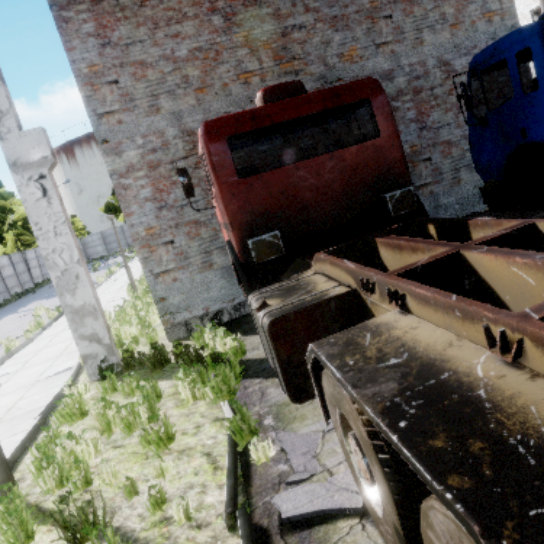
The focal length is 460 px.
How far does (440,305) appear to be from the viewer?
2646mm

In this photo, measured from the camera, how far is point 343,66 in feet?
33.7

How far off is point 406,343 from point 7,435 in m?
7.66

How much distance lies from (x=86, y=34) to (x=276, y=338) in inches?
333

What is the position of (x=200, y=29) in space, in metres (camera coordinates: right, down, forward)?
(-1.51, -5.23, 9.69)

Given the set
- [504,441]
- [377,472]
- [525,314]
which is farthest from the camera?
[377,472]

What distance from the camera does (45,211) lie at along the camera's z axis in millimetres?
9002

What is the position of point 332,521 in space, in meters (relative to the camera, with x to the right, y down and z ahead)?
(0.48, 1.87, 3.68)

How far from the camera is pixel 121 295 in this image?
21079mm

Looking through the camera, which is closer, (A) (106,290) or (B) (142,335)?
(B) (142,335)

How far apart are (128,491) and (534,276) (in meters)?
4.32

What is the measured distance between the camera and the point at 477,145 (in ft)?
26.9

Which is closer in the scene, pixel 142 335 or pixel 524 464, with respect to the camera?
pixel 524 464

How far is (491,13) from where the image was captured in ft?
35.1

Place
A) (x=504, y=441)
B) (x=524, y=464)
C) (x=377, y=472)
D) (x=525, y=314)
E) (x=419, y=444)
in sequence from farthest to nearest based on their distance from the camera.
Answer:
(x=377, y=472), (x=525, y=314), (x=419, y=444), (x=504, y=441), (x=524, y=464)

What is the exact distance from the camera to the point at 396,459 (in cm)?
260

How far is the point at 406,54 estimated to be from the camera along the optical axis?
10.5 metres

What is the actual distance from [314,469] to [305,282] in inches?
70.4

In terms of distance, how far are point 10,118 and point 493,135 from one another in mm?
8718

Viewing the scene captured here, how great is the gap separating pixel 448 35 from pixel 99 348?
34.8 ft

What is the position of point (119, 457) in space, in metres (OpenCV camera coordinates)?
(-1.79, 2.19, 5.97)

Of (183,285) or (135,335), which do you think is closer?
(183,285)

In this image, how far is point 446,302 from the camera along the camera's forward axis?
2561mm
